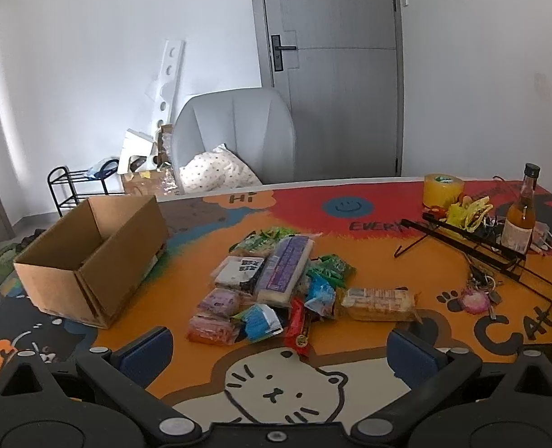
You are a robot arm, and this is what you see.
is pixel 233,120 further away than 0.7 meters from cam yes
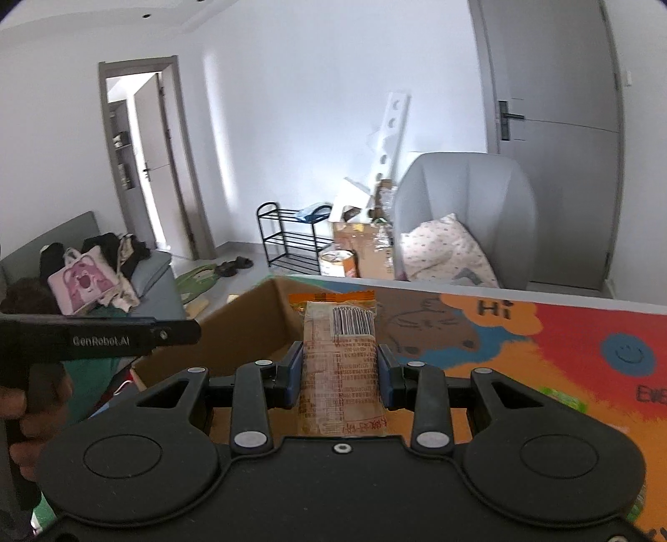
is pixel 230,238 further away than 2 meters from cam yes
